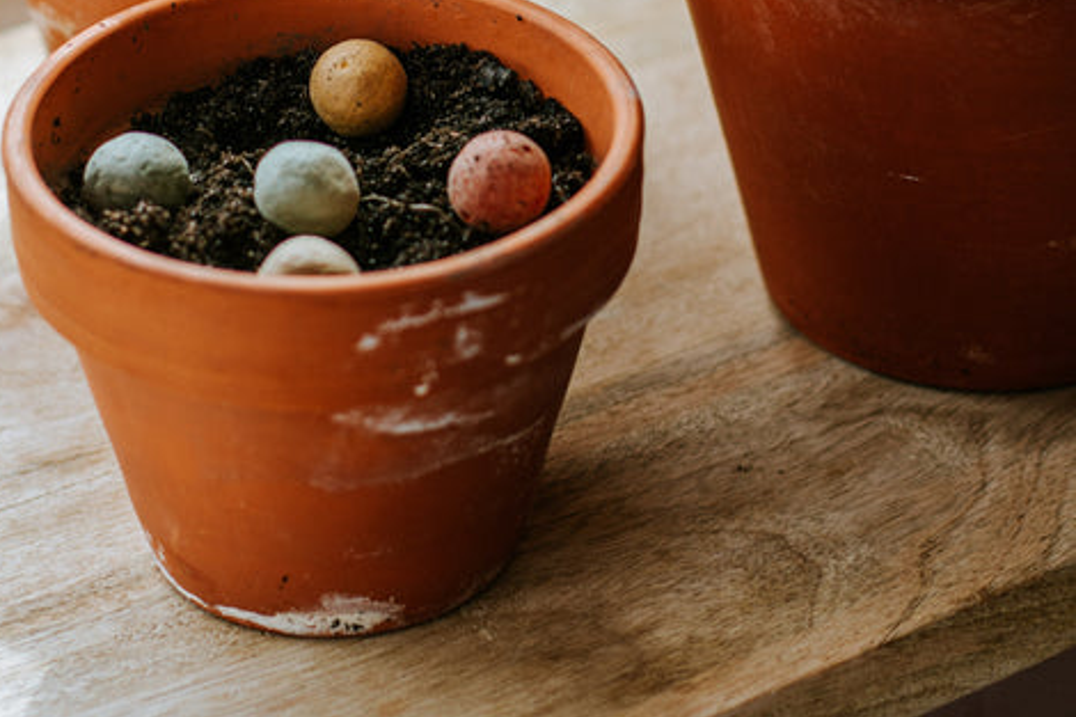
Input: Depth of the terracotta pot at [880, 67] from the viewer?
Output: 24.8 inches
Input: What's the depth of the round clay ball at [136, 172] in this frame?
Output: 23.8 inches
Input: How long is it, the round clay ball at [136, 172]?
Output: 0.9 inches
